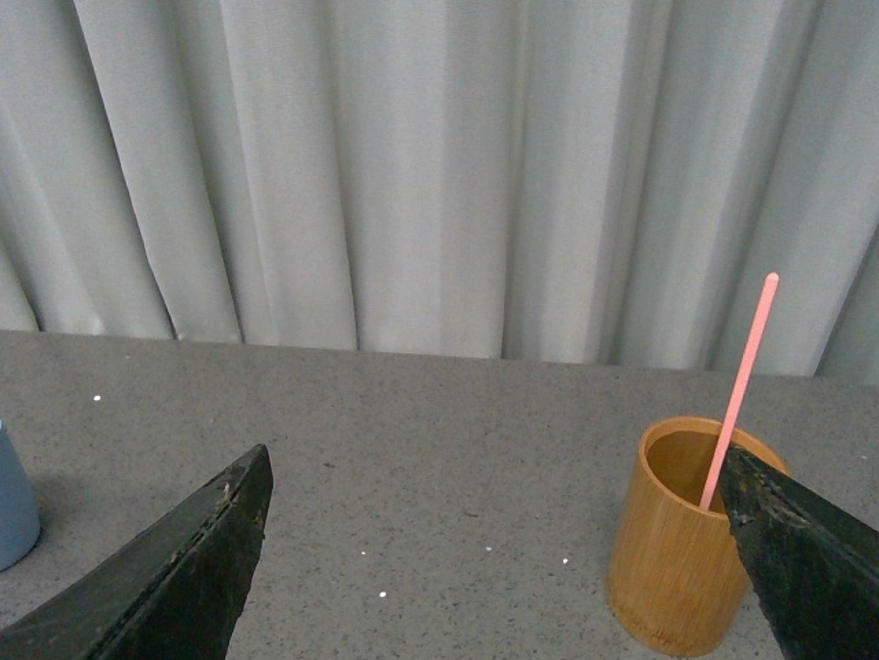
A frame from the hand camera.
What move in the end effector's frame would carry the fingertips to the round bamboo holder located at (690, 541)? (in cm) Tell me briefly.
You'd move 12.5 cm right, 17.0 cm down and 12.1 cm forward.
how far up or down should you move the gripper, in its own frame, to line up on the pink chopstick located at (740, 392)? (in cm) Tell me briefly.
It's 12.0 cm down.
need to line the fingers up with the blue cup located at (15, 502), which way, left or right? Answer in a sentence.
Measured against the claw, the blue cup located at (15, 502) lies left.
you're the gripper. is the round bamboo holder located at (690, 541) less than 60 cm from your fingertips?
Yes
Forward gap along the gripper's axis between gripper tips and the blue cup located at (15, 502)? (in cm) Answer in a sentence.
The gripper's remaining advance to be level with the blue cup located at (15, 502) is 20.2 cm.
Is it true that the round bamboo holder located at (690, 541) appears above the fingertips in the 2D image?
No.
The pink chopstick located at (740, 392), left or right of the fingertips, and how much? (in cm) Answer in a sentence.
The TCP must translate sideways to align with the pink chopstick located at (740, 392), by 17.0 cm right.
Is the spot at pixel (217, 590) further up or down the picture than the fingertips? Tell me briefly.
In the picture, the spot at pixel (217, 590) appears further down.
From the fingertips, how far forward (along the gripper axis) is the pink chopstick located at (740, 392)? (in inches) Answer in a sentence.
Moving straight along its axis, the tool tip reaches the level of the pink chopstick located at (740, 392) after 7.4 in.
